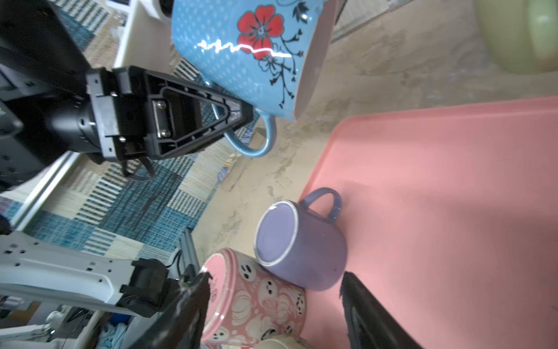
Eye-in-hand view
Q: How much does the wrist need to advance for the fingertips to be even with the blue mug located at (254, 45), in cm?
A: about 7 cm
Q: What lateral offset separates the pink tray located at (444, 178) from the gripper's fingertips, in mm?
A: right: 179 mm
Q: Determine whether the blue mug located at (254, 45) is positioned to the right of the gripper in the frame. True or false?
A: false
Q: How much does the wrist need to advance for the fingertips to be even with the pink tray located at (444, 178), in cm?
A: about 12 cm
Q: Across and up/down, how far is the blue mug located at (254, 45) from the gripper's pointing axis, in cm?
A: left: 1 cm and up: 10 cm
